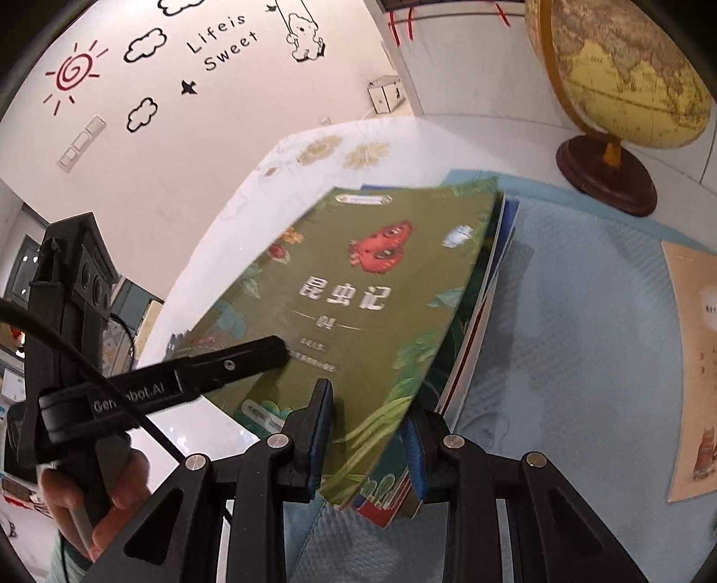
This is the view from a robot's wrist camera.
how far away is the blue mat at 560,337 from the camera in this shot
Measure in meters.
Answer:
0.148 m
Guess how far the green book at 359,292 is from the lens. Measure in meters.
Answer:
0.153 m
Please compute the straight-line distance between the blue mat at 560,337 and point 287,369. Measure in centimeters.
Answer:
17.2 cm
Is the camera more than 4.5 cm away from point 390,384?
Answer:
yes
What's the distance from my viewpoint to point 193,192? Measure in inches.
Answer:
36.4 in
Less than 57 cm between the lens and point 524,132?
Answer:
yes
